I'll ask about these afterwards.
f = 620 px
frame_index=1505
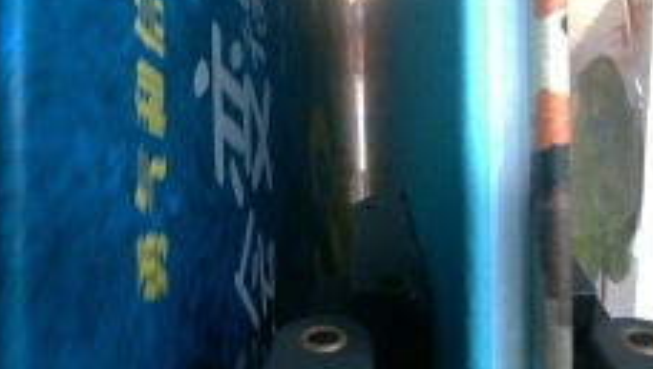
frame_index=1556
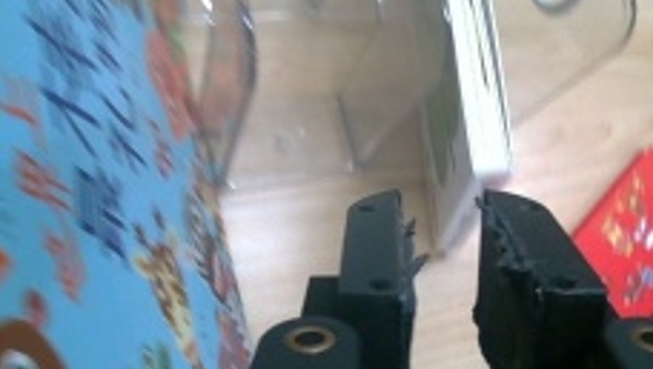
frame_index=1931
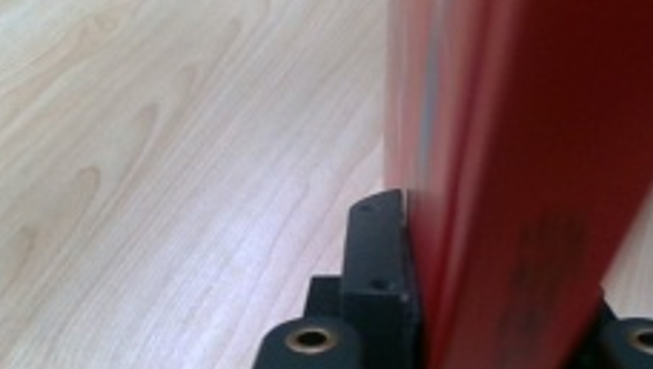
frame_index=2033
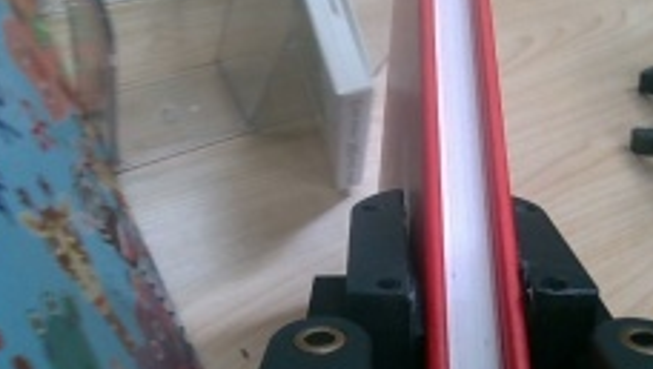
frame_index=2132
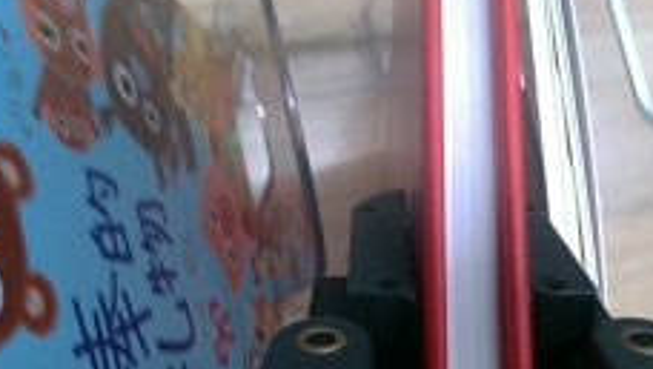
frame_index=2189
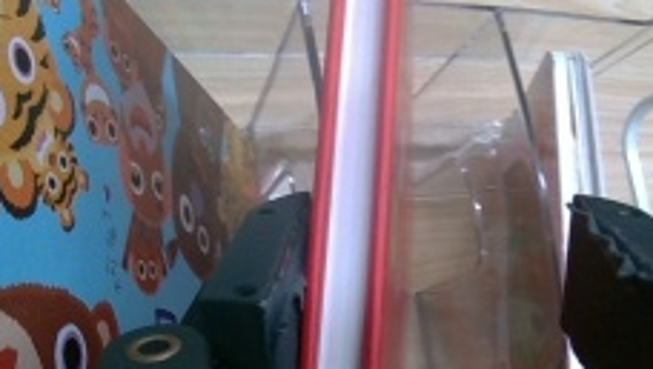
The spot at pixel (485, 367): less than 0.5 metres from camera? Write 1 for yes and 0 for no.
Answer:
1
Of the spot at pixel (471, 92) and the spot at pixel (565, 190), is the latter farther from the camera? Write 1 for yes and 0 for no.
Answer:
0
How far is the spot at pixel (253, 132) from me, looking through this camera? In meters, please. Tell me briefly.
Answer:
0.307 metres.
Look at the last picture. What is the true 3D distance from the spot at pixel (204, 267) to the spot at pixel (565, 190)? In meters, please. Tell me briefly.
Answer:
~0.134 metres
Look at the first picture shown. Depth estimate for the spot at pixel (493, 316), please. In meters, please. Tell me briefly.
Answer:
0.059 metres.
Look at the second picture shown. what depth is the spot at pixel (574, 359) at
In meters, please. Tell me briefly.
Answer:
Roughly 0.074 metres.
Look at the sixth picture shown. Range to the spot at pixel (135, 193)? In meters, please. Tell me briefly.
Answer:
Estimated at 0.159 metres.
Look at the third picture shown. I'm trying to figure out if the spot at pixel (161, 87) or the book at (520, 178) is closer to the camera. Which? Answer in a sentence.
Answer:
The book at (520, 178) is nearer.
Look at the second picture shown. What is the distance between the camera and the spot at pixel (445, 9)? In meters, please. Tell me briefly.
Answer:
Estimated at 0.251 metres.
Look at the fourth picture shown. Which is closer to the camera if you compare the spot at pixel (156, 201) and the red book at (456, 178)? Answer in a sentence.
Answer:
That's the red book at (456, 178).
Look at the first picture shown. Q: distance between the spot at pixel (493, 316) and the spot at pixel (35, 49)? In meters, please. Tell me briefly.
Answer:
Around 0.052 metres.
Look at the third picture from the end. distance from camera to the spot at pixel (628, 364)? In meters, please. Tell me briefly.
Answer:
0.065 metres, roughly.
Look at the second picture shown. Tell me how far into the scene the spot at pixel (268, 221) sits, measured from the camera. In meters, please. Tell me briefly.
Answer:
About 0.331 metres from the camera.
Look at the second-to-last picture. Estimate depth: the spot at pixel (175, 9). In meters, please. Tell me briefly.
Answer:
Estimated at 0.255 metres.
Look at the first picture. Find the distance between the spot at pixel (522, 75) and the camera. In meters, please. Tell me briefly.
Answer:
Estimated at 0.061 metres.
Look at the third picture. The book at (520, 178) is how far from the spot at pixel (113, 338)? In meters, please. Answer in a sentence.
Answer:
That's roughly 0.246 metres.
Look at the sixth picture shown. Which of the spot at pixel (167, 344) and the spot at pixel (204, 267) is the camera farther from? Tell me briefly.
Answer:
the spot at pixel (204, 267)
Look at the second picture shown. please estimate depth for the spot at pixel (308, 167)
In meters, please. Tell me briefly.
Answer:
Maybe 0.348 metres.
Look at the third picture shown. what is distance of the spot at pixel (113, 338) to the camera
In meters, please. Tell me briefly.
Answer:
0.265 metres, roughly.
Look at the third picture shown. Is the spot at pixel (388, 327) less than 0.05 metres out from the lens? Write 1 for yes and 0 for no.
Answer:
0
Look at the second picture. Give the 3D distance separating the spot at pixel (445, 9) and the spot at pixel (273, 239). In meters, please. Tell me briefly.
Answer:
Straight line: 0.146 metres.
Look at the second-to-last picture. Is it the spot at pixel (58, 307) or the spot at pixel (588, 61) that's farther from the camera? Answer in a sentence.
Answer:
The spot at pixel (588, 61) is further away.
